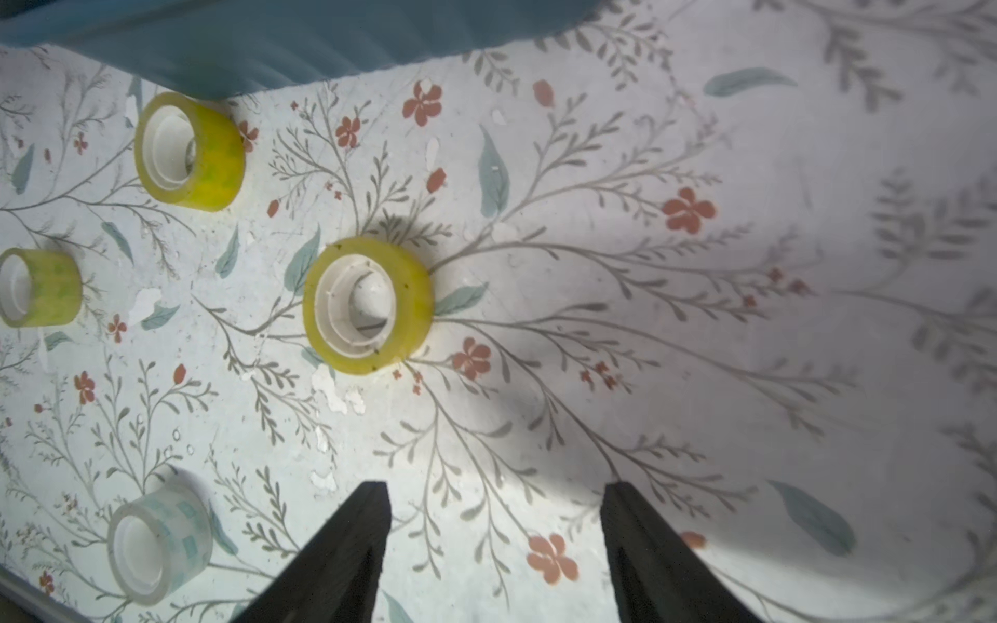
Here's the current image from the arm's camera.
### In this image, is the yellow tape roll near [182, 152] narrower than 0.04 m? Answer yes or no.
No.

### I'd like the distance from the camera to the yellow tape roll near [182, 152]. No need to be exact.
That's 0.17 m.

